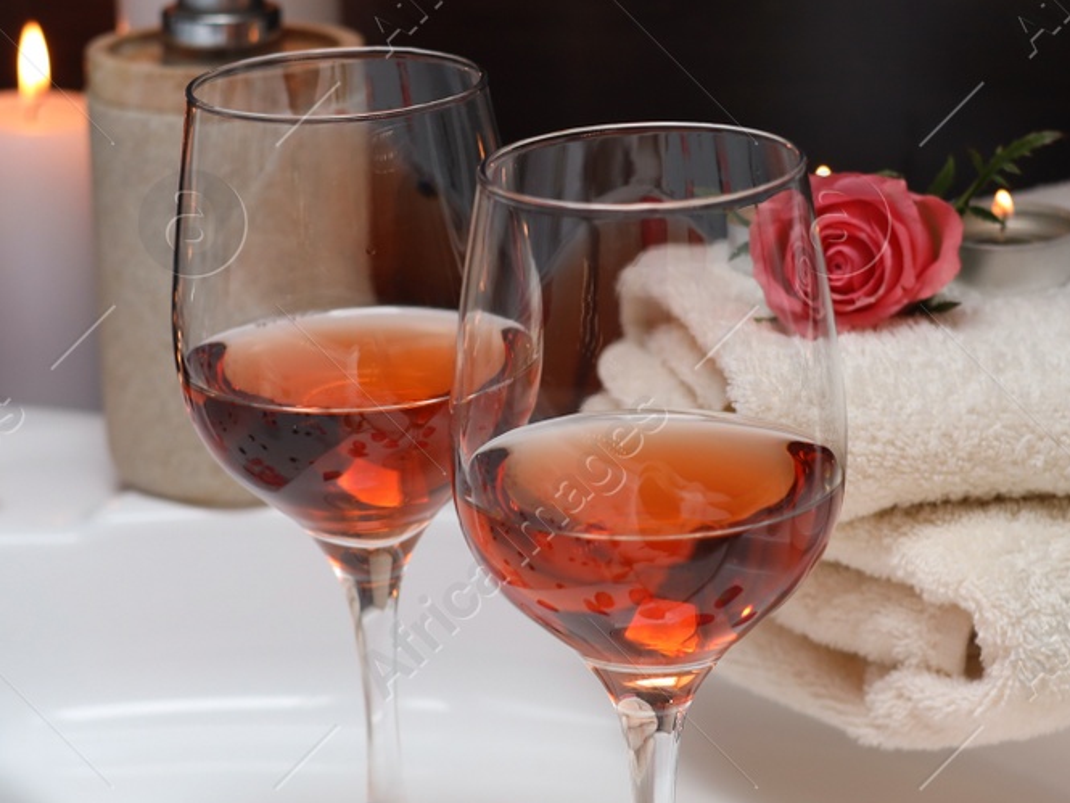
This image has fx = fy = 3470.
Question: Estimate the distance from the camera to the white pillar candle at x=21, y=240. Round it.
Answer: 1.04 meters

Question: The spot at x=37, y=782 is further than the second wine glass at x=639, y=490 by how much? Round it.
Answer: 0.23 meters

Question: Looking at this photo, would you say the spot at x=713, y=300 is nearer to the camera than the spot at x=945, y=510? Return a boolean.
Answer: true

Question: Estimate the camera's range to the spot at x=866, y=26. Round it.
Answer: 0.99 meters

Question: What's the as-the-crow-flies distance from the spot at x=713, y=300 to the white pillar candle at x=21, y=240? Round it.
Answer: 0.40 meters

